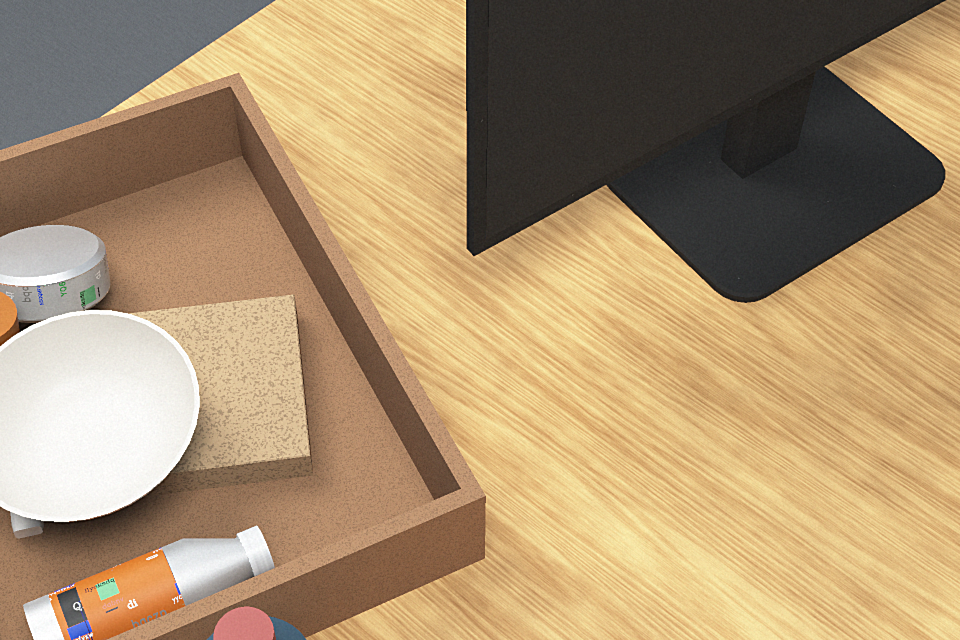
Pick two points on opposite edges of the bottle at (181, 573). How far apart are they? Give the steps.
Physical size: about 14.0 cm
Endpoints: (33, 634), (264, 539)
Size in pixels = sqrt((264 - 33)^2 + (634 - 539)^2) = 250 px
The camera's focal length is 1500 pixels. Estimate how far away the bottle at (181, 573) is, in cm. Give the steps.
Distance = focal length * physical size / size in pixels = 1500 * 14.0 / 250 = 84.0 cm
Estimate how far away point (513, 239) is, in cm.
109.7
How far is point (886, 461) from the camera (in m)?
0.98
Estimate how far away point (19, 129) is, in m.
2.12
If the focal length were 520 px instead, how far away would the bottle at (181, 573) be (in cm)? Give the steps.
Distance = focal length * physical size / size in pixels = 520 * 14.0 / 250 = 29.1 cm
